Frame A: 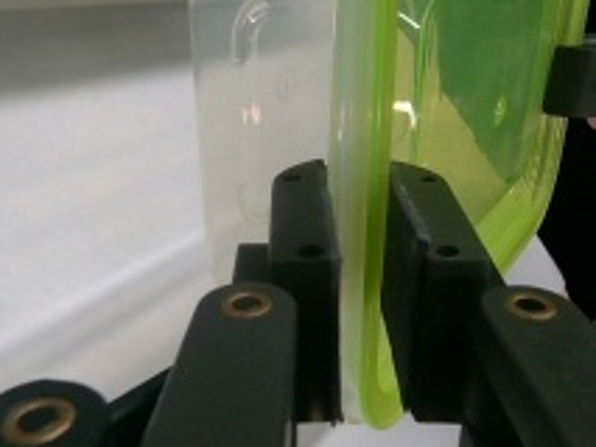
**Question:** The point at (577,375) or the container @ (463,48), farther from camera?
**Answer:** Given the point at (577,375) and the container @ (463,48), the farther one from the lens is the container @ (463,48).

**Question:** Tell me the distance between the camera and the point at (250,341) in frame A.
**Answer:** The camera sees the point at (250,341) in frame A at a depth of 6.8 centimetres.

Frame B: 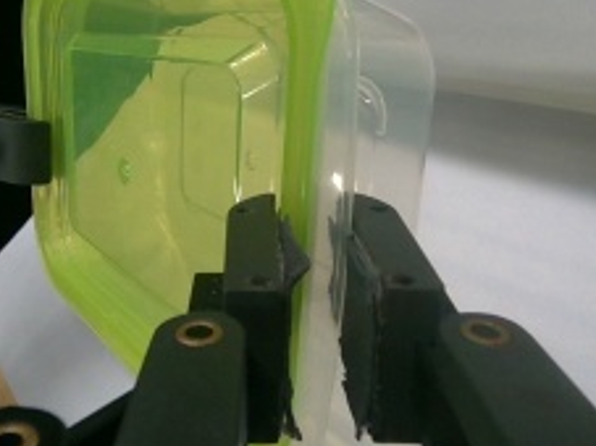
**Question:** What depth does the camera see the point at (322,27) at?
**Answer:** The point at (322,27) sits 9.2 centimetres from the camera.

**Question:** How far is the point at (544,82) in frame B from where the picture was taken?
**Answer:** The point at (544,82) in frame B has a depth from the camera of 27.4 centimetres.

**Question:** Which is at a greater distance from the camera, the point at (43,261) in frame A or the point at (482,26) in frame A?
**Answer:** When the point at (43,261) in frame A and the point at (482,26) in frame A are compared by camera distance, the farther is the point at (43,261) in frame A.

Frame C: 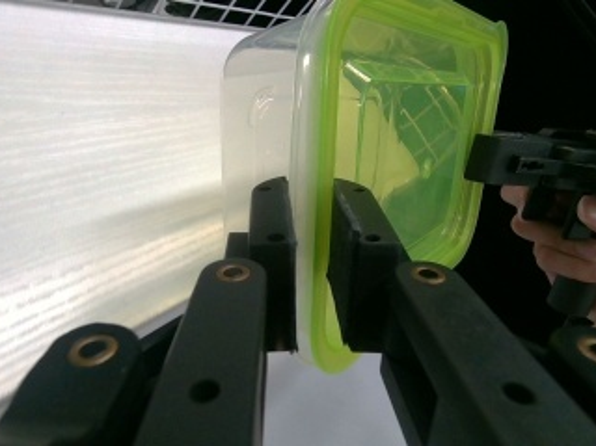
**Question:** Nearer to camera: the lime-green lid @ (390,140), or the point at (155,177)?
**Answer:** Of the point at (155,177) and the lime-green lid @ (390,140), the one nearer the lens is the lime-green lid @ (390,140).

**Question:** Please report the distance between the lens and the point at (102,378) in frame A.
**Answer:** The camera's distance to the point at (102,378) in frame A comes out to 21.5 centimetres.

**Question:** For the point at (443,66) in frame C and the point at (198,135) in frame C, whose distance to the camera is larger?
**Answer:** Checking the point at (443,66) in frame C against the point at (198,135) in frame C, the farther from the camera turns out to be the point at (198,135) in frame C.

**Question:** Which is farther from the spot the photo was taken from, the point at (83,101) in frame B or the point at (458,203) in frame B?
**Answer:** Of the point at (83,101) in frame B and the point at (458,203) in frame B, the one farther from the camera is the point at (458,203) in frame B.

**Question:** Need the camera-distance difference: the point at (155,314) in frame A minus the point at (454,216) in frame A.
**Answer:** Subtracting the depth of the point at (454,216) in frame A from that of the point at (155,314) in frame A gives 14.8 centimetres.

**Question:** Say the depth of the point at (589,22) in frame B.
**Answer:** The point at (589,22) in frame B appears at a camera distance of 27.4 centimetres.

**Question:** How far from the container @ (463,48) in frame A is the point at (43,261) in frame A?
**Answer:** The estimated distance from the container @ (463,48) in frame A to the point at (43,261) in frame A is 16.2 centimetres.

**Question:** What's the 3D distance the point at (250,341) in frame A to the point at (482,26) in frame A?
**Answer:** Straight-line distance, the point at (250,341) in frame A to the point at (482,26) in frame A: 15.4 centimetres.

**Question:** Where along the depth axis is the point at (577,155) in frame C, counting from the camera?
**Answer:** The distance from the camera to the point at (577,155) in frame C is 20.1 centimetres.

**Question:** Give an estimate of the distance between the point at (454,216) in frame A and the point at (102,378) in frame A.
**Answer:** Taking depth into account, the point at (454,216) in frame A and the point at (102,378) in frame A are 16.4 centimetres apart.

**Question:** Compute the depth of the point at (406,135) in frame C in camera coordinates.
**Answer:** The camera's distance to the point at (406,135) in frame C comes out to 20.1 centimetres.

